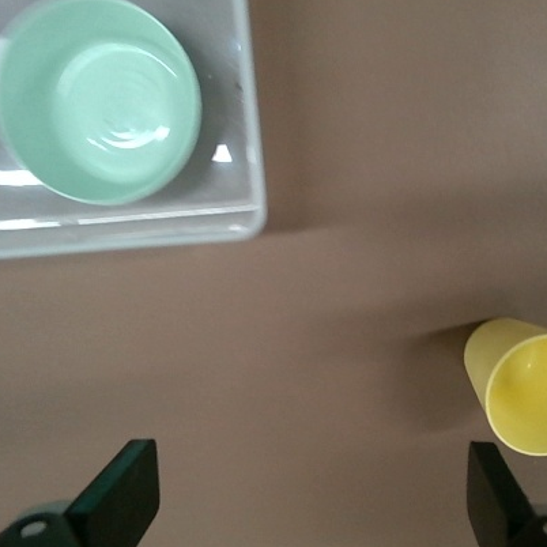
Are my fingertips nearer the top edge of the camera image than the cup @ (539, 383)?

no

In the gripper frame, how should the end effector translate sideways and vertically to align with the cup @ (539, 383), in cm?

right 14.8, down 3.4

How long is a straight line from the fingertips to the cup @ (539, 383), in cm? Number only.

25.9

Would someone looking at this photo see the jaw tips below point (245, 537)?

no

